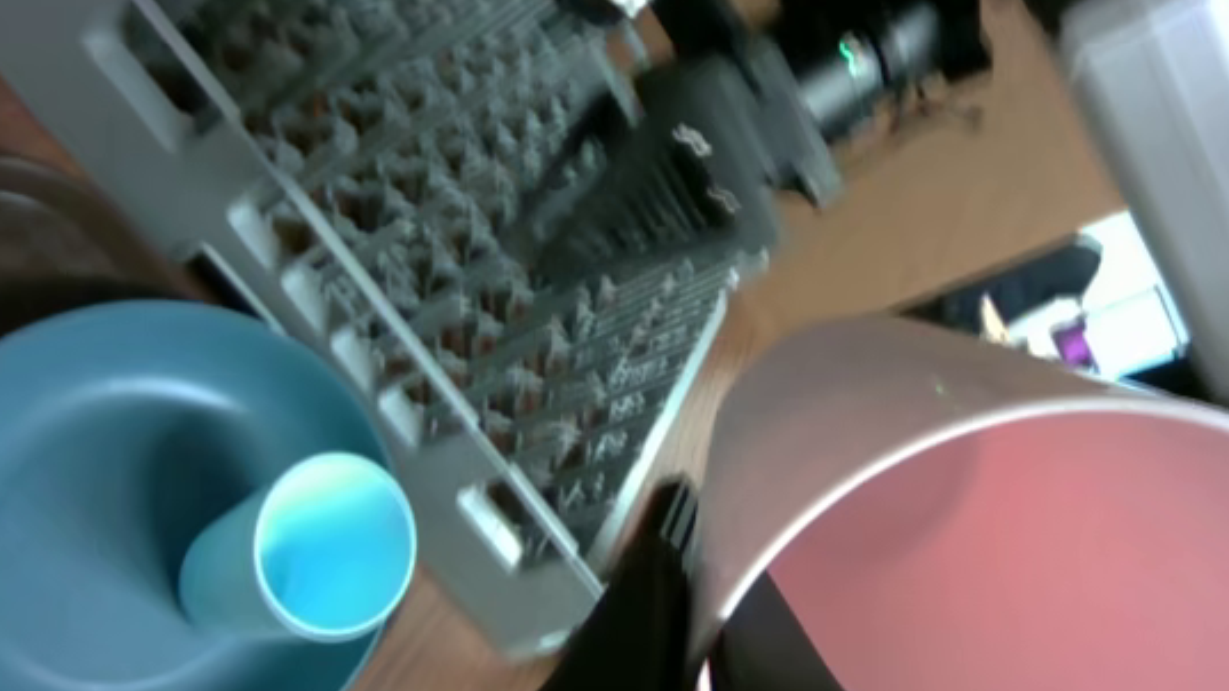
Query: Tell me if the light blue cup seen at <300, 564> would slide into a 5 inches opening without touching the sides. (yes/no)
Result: Yes.
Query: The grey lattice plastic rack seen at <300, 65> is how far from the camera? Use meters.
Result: Approximately 0.49 meters.
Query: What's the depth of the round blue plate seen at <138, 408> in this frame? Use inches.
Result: Approximately 14 inches.
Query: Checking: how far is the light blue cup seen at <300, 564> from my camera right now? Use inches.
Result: Approximately 14 inches.
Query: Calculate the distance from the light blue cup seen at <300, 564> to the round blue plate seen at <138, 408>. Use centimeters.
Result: Approximately 11 centimeters.
